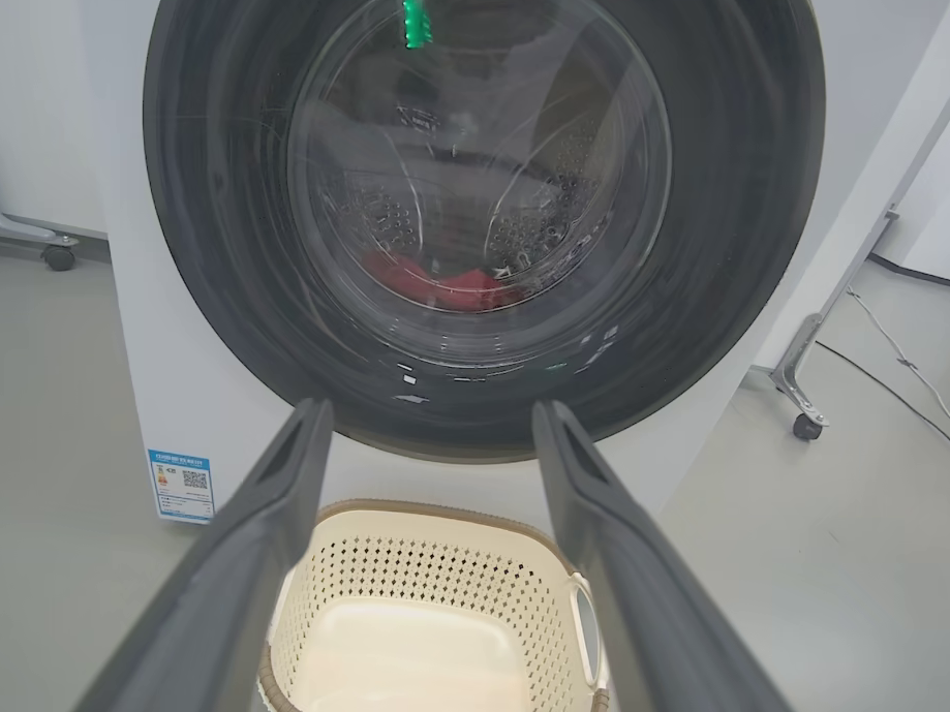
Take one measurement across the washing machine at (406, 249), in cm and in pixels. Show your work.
Physical size ≈ 55.2 cm
Edges: (112, 249), (814, 249)
Size in pixels = 814 - 112 = 702 px
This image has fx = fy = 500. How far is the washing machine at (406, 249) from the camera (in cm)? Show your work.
Distance from the camera = focal length * physical size / size in pixels = 500 * 55.2 / 702 = 39.3 cm
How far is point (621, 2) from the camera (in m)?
0.300
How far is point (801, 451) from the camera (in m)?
1.001
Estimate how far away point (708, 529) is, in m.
0.762
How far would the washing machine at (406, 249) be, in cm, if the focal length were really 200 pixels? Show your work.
Distance from the camera = focal length * physical size / size in pixels = 200 * 55.2 / 702 = 15.7 cm
